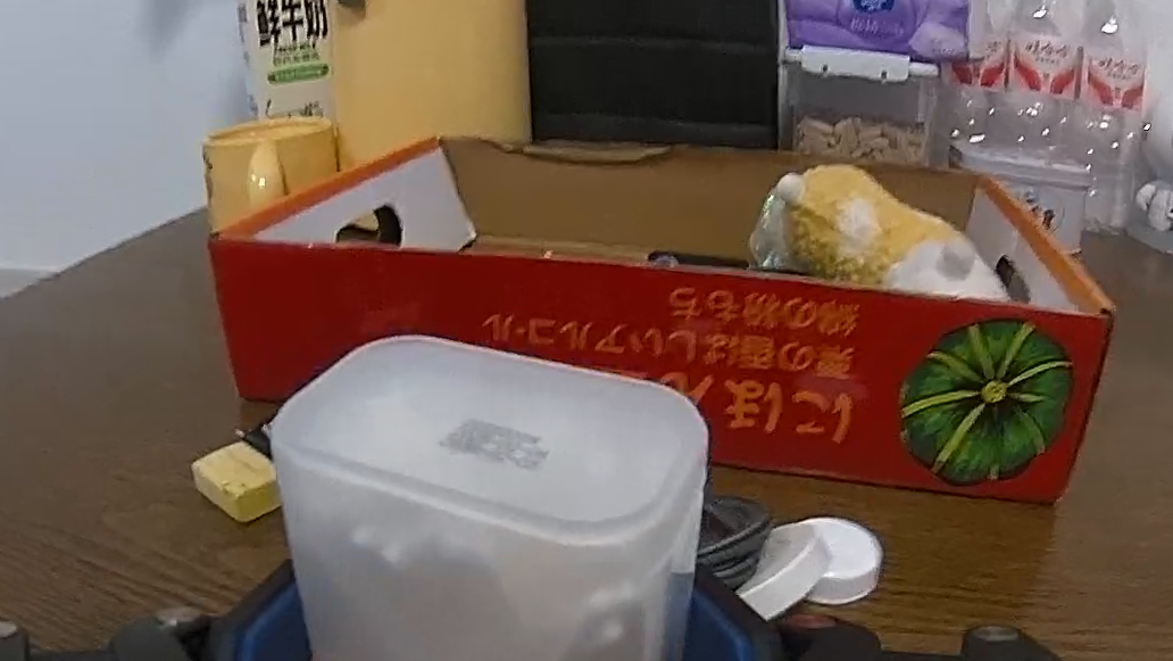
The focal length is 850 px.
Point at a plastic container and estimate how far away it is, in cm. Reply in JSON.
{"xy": [491, 520], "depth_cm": 9.9}
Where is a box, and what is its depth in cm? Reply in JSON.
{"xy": [484, 212], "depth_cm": 51.0}
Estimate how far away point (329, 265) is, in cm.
29.5
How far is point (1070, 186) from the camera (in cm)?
49.0
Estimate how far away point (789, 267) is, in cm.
39.4
